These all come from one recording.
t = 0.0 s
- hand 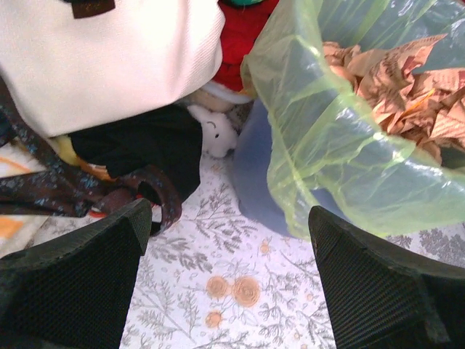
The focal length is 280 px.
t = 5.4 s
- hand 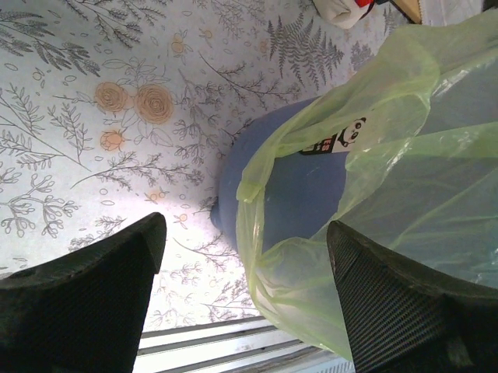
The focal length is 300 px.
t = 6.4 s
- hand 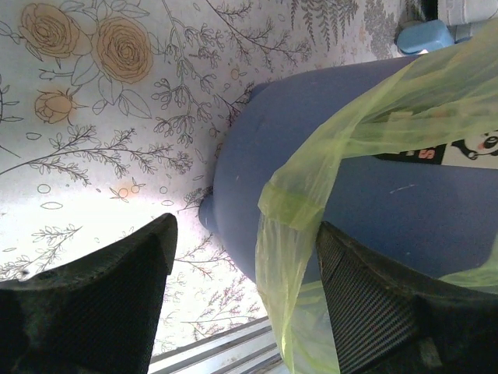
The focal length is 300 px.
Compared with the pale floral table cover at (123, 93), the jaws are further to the right in the image.
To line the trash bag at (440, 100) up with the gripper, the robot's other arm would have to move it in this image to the left.
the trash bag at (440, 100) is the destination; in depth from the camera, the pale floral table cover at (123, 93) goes closer
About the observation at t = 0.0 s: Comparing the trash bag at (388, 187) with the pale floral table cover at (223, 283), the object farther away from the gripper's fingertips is the pale floral table cover.
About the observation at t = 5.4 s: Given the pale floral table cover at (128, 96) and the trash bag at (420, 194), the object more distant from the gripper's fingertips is the pale floral table cover.
